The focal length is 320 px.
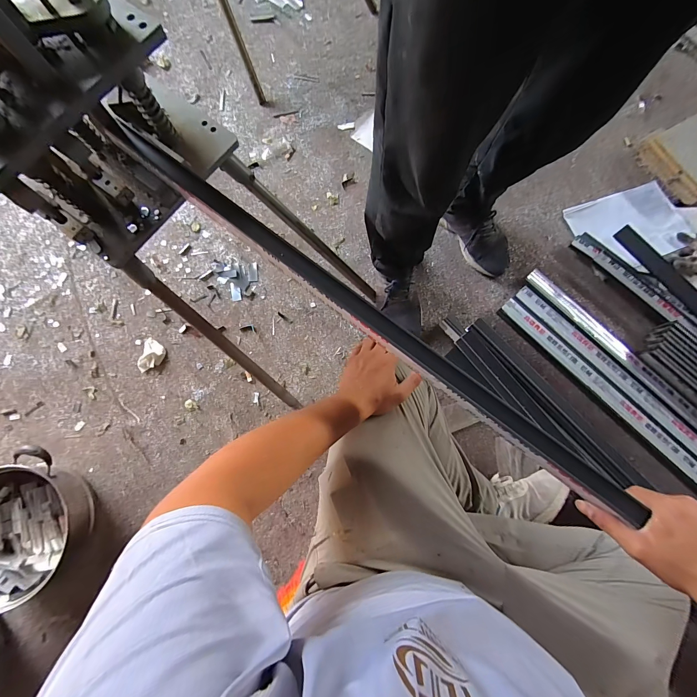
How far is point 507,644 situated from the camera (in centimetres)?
29.0

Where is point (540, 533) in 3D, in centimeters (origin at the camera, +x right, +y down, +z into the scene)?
(35.5, 34.1, 59.9)

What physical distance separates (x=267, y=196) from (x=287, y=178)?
1.272 ft

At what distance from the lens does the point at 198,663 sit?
0.504 ft

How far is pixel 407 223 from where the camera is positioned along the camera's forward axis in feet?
1.769

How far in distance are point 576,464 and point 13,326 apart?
1.243m

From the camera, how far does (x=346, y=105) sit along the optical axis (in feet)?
3.230

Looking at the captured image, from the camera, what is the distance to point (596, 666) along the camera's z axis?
0.428 m

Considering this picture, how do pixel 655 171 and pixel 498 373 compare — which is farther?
pixel 655 171

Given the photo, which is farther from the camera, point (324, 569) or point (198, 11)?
point (198, 11)

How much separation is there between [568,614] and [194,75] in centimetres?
156.6

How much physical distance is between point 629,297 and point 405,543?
0.862 m

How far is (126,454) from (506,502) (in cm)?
87.7

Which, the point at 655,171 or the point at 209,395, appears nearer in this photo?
the point at 209,395

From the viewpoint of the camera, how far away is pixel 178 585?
0.197m

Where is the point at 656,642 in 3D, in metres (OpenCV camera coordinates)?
(0.435, 0.415, 0.459)

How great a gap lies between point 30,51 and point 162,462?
733 mm

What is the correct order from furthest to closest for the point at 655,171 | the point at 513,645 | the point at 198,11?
the point at 198,11 > the point at 655,171 > the point at 513,645

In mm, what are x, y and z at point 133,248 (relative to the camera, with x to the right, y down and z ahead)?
(-334, -155, 504)

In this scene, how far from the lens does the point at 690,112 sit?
962 mm

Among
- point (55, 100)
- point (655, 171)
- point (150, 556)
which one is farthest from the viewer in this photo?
point (655, 171)

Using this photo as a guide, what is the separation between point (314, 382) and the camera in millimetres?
815

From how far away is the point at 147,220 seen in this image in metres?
0.506
